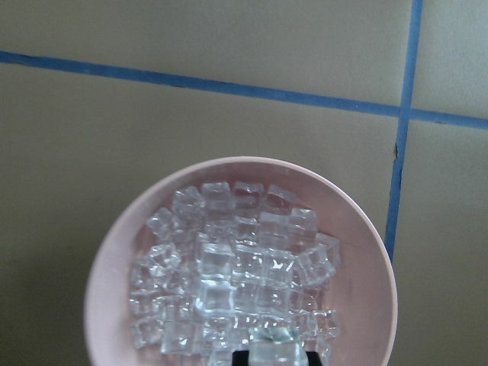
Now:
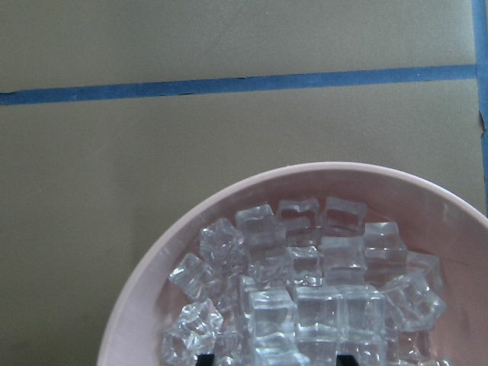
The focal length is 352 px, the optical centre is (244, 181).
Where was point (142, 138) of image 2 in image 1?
[137, 114]
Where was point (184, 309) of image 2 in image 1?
[153, 248]
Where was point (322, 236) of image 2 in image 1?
[261, 211]
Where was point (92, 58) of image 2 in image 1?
[107, 42]
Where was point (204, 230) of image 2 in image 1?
[177, 192]
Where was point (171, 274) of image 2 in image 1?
[148, 220]
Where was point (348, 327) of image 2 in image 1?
[267, 277]
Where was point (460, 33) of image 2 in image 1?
[393, 81]
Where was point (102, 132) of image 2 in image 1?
[105, 103]
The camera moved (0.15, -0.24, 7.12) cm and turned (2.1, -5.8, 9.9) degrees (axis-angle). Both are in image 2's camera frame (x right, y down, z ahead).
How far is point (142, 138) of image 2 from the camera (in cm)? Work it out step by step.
In image 1: (137, 114)
Lens distortion: small
With the camera's turn undone = (137, 114) rotated by (-2.1, 5.8, -9.9) degrees = (167, 145)
Disparity in x = 167 - 142 = 25 px
Pixels from centre = 167 - 244 = -77 px
Depth = (focal length * move right - pixels from centre * move ahead) / disparity = (352 * 0.15 - (-77) * 7.12) / 25 = (52.8 - (-548.24)) / 25 = 601.04 / 25 = 24.0 cm
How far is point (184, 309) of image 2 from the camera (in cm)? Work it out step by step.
In image 1: (153, 248)
Lens distortion: small
With the camera's turn undone = (153, 248) rotated by (-2.1, 5.8, -9.9) degrees = (203, 272)
Disparity in y = 272 - 309 = -37 px
Pixels from centre = 272 - 181 = 91 px
Depth = (focal length * move down - pixels from centre * move ahead) / disparity = (352 * (-0.24) - 91 * 7.12) / (-37) = (-84.48 - 647.92) / (-37) = -732.4 / (-37) = 19.8 cm
